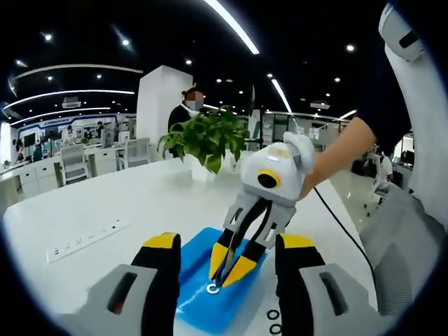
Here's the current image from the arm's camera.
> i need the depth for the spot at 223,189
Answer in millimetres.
578 mm
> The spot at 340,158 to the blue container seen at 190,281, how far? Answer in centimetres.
32.8 cm
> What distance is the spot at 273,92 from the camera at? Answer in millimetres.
4446 mm
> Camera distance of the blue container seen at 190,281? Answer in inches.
7.2 in
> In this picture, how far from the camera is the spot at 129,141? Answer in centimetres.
207.6 cm
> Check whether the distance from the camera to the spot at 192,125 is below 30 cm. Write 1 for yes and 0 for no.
0
